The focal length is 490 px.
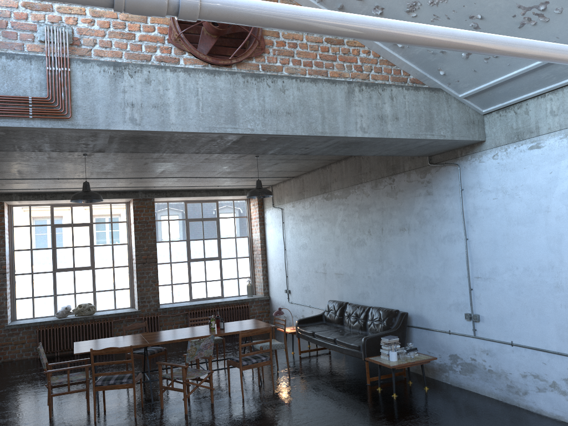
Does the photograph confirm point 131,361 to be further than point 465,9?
Yes

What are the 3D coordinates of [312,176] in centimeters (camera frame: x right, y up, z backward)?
(65, 84, -1122)

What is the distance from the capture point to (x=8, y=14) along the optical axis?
449 cm

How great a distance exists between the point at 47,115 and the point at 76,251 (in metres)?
9.22

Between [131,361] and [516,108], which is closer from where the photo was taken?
[516,108]

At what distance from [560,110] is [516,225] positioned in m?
1.46

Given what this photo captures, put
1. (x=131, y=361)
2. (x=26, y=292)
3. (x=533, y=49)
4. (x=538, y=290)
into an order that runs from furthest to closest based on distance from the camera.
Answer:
(x=26, y=292)
(x=131, y=361)
(x=538, y=290)
(x=533, y=49)

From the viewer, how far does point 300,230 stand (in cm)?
1192

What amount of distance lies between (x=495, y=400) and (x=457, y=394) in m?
0.52

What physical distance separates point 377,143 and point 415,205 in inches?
82.3

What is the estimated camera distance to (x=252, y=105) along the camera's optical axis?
5244 millimetres

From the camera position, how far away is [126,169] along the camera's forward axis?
9.50m

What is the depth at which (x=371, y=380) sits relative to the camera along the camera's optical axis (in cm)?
760

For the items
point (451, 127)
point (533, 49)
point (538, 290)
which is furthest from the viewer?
point (451, 127)

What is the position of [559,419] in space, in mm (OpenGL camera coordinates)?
(3181, -2375, -5670)

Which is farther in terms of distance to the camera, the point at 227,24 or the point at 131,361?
the point at 131,361

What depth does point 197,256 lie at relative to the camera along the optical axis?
1408cm

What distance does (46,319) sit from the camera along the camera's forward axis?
11.9 m

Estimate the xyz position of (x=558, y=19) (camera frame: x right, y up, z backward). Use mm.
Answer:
(2588, 1829, -4642)

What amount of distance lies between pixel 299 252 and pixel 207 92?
7395 mm

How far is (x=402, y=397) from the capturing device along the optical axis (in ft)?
22.4

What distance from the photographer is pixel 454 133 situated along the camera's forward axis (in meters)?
6.32

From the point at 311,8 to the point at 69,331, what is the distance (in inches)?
467
